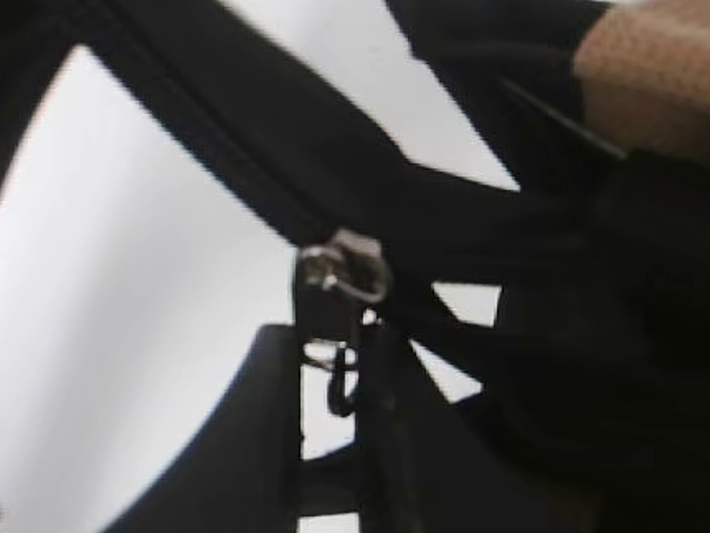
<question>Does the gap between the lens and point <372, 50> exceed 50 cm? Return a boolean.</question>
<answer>False</answer>
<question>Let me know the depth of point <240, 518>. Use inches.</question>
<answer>About 2.9 in.</answer>
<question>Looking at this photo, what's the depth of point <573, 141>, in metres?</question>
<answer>Roughly 0.128 m from the viewpoint.</answer>
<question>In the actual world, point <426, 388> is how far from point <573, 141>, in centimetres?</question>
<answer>About 5.3 cm apart.</answer>
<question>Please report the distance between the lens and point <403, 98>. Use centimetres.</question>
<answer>Close to 31.7 cm.</answer>
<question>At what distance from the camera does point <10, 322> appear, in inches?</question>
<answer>Depth: 16.6 in.</answer>
